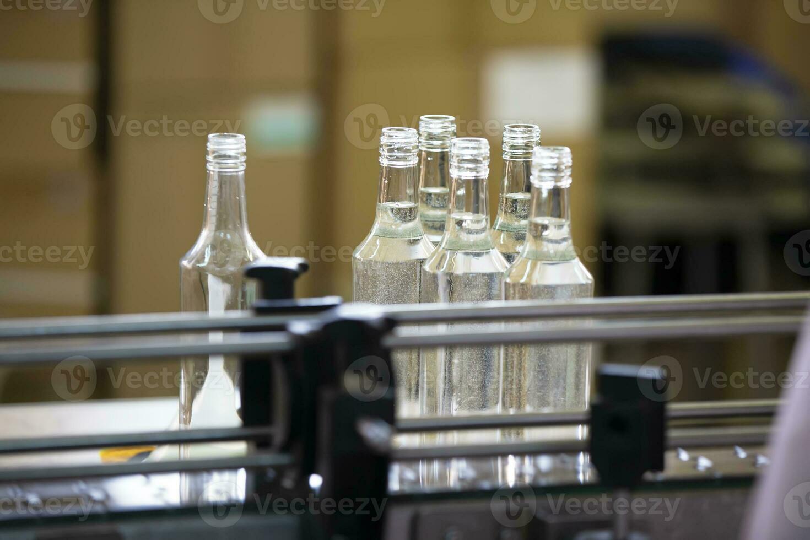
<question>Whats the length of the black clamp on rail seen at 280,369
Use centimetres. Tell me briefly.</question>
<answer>At full length, the black clamp on rail seen at 280,369 measures close to 16.0 centimeters.</answer>
